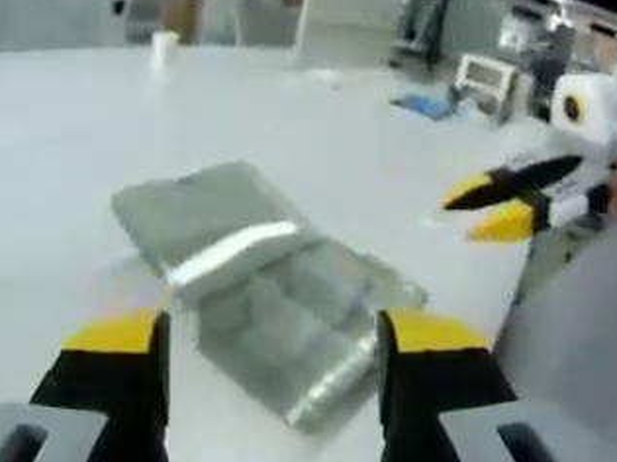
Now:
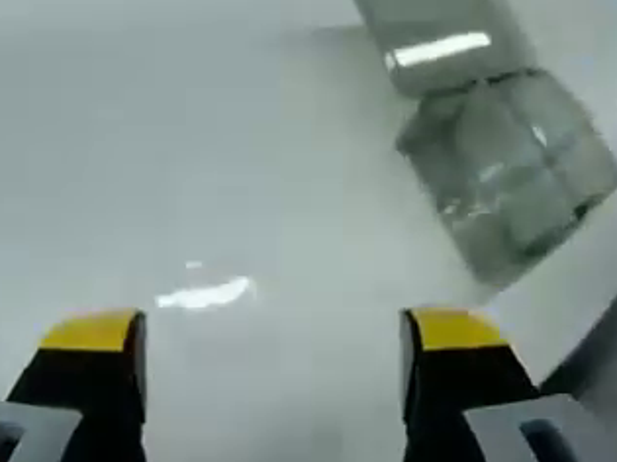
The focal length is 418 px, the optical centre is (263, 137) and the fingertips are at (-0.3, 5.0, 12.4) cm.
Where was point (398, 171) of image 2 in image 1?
[202, 370]
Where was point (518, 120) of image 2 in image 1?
[300, 293]
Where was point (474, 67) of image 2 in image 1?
[252, 261]
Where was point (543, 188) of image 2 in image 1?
[341, 345]
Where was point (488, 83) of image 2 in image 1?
[261, 272]
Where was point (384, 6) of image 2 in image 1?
[155, 235]
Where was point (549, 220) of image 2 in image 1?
[361, 365]
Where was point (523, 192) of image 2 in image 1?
[322, 352]
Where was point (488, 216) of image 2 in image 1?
[301, 380]
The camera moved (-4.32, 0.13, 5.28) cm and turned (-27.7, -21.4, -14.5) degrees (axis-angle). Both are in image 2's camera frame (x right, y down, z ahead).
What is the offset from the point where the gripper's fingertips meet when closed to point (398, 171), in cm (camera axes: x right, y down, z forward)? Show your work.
Match in image 1: (202, 370)
Lens distortion: too large to triangulate
Estimated depth ≈ 25.9 cm
Right of the camera ≈ 8.7 cm
Down from the camera ≈ 2.2 cm
From the fingertips = (right, down, depth) - fingertips = (8.7, 2.2, 25.9) - (-0.3, 5.0, 12.4) = (9.0, -2.8, 13.5) cm
If I closed now, would that point be between the fingertips? no
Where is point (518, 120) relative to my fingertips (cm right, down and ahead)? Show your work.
Match in image 1: (300, 293)
Lens distortion: too large to triangulate
Estimated depth ≈ 25.3 cm
Right of the camera ≈ 17.8 cm
Down from the camera ≈ -1.2 cm
From the fingertips = (right, down, depth) - fingertips = (17.8, -1.2, 25.3) - (-0.3, 5.0, 12.4) = (18.1, -6.2, 12.9) cm
If I closed now, would that point be between the fingertips? no
